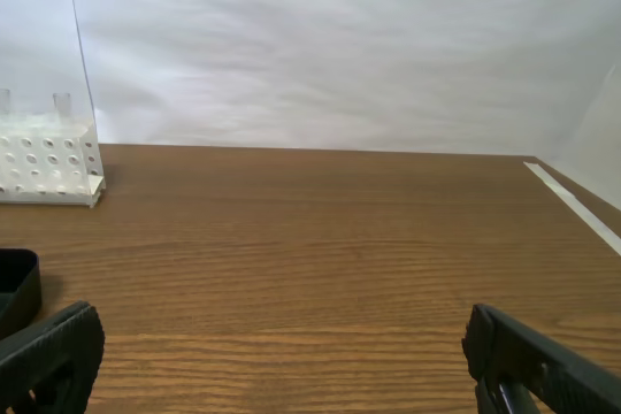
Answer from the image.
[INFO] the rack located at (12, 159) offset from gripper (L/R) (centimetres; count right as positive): -32.2
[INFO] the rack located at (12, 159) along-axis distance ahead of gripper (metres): 0.289
